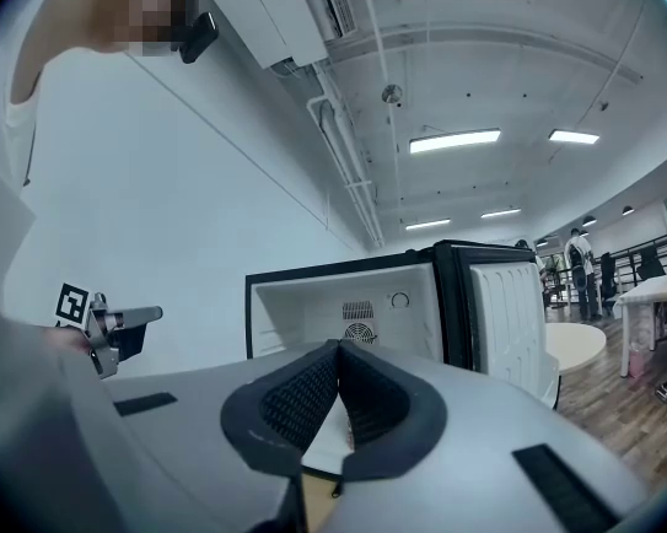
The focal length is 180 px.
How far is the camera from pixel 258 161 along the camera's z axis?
1202mm

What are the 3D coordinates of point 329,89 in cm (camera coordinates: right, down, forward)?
(-3.7, -148.5, 115.7)

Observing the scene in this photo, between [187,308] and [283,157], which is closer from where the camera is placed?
[187,308]

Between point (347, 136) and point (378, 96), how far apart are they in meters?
1.027

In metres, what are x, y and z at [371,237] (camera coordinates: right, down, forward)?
(1.013, -0.760, 4.805)

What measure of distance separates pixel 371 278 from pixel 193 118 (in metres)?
1.173

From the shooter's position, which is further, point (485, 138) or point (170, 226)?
point (485, 138)

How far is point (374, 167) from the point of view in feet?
10.953

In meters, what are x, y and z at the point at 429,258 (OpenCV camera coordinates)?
(0.151, -0.011, 0.273)

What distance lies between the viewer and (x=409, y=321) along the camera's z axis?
17.93 inches

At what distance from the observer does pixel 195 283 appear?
74.0 centimetres

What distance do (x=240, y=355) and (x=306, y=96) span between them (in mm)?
2637

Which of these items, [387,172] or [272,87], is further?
[387,172]

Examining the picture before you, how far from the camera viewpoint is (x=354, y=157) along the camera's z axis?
196.2 cm

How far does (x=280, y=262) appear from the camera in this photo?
4.669ft

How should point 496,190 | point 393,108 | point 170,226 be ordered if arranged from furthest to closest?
1. point 496,190
2. point 393,108
3. point 170,226

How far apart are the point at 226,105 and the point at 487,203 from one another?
19.726ft

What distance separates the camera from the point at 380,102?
1.918 metres

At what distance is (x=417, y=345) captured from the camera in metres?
0.438

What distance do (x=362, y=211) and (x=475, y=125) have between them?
8.426ft

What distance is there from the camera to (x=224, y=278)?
901mm

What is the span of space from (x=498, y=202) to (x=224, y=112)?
6215 millimetres

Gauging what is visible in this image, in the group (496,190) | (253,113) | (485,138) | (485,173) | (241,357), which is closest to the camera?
(241,357)
